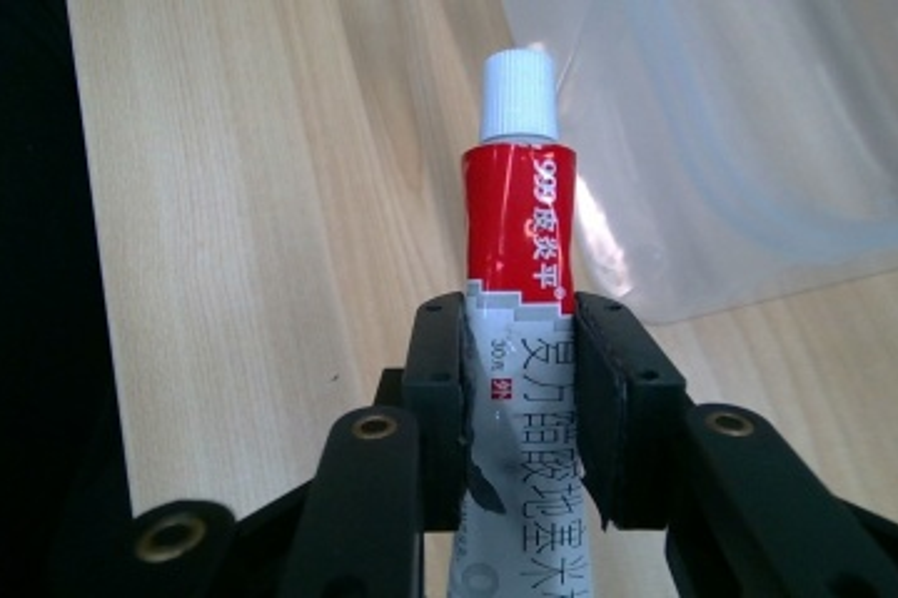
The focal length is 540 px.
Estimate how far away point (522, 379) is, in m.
0.092
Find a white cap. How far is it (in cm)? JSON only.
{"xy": [520, 68], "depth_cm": 9.7}
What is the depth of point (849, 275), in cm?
23.2
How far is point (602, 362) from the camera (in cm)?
8.1
